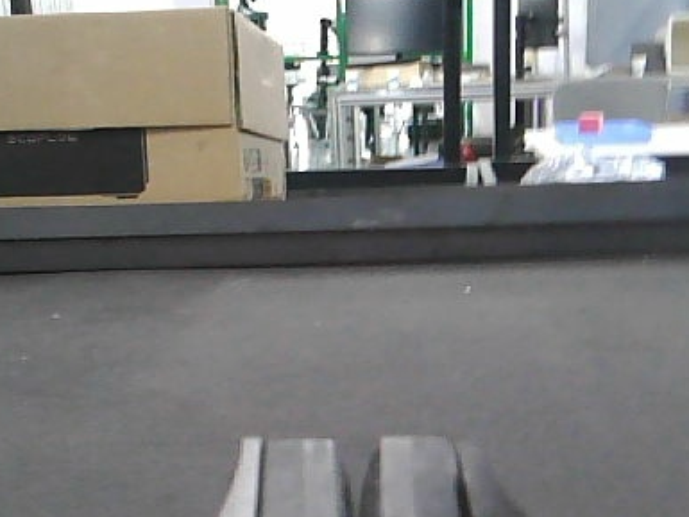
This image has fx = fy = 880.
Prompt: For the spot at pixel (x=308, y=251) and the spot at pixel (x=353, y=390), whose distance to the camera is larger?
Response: The spot at pixel (x=308, y=251).

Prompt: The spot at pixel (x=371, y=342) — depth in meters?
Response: 0.729 m.

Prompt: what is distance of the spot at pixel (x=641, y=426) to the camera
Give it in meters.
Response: 0.547 m.

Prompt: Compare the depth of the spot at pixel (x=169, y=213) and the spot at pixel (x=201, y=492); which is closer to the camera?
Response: The spot at pixel (x=201, y=492).

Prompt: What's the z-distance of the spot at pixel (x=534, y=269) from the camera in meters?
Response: 0.916 m.

